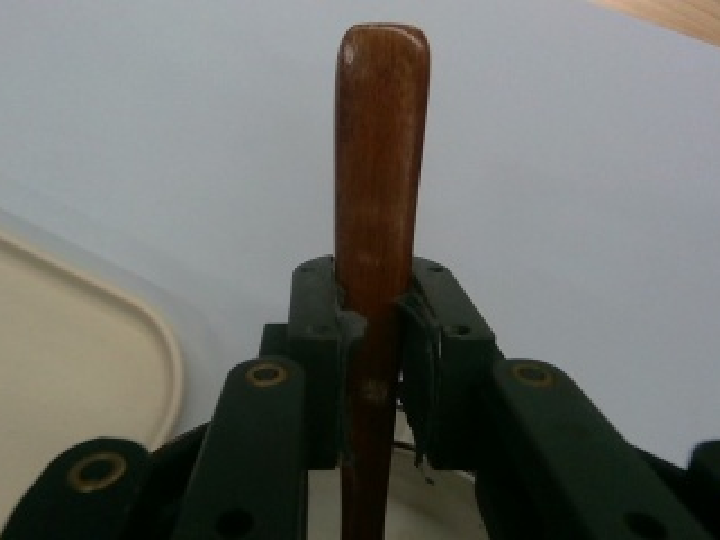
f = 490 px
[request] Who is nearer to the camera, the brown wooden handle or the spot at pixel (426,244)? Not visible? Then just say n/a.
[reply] brown wooden handle
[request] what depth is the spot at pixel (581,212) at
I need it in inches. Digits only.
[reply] 8.5
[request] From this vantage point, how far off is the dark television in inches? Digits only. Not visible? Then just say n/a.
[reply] n/a
